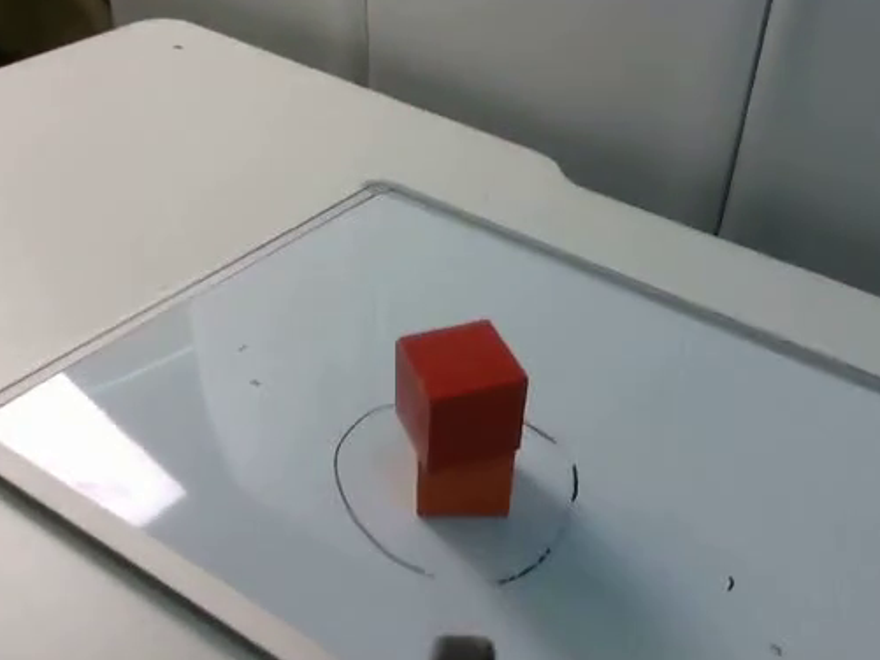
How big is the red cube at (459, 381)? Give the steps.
Actual size ≈ 6.5 cm
Edge pixels: (448, 329), (475, 459)
Size in pixels = √((475 - 448)² + (459 - 329)²) = 133 px
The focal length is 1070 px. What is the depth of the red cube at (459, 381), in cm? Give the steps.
Distance = focal length · actual size / size in pixels = 1070 · 6.5 / 133 = 52.3 cm
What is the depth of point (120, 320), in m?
0.692
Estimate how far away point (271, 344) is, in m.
0.672
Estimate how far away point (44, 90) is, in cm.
95.7
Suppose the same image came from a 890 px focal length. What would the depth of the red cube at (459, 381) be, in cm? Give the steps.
Distance = focal length · actual size / size in pixels = 890 · 6.5 / 133 = 43.5 cm
